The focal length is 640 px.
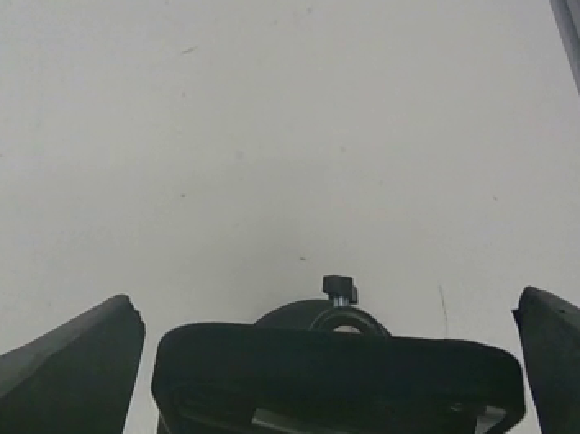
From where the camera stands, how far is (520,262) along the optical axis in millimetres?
409

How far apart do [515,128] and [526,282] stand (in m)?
0.115

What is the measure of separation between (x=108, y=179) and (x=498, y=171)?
262 millimetres

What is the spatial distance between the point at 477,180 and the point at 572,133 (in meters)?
0.086

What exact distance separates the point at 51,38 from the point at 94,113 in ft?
0.229

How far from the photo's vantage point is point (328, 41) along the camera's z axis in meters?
0.470

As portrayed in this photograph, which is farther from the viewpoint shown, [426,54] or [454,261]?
[426,54]

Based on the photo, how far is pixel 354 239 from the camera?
0.411 metres

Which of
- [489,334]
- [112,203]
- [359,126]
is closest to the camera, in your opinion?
[489,334]

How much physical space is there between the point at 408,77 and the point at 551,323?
0.360 meters

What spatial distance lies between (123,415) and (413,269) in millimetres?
289

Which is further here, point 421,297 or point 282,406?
point 421,297

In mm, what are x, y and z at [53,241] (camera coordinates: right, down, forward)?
(-146, 15, 405)

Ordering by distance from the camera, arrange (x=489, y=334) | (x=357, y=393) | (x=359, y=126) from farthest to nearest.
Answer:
(x=359, y=126), (x=489, y=334), (x=357, y=393)

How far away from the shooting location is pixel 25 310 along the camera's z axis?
0.388m

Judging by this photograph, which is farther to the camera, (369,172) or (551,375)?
(369,172)

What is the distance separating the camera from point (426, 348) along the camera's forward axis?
12.0cm

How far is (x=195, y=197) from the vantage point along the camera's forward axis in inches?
16.51

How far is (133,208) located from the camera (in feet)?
1.362

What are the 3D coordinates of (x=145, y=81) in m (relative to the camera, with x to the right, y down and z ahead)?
(-0.099, -0.094, 0.451)

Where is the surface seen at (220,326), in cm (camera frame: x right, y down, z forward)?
(-1.3, 2.1, 12.5)

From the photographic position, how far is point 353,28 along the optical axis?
1.560 feet

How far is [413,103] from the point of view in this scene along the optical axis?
0.453m
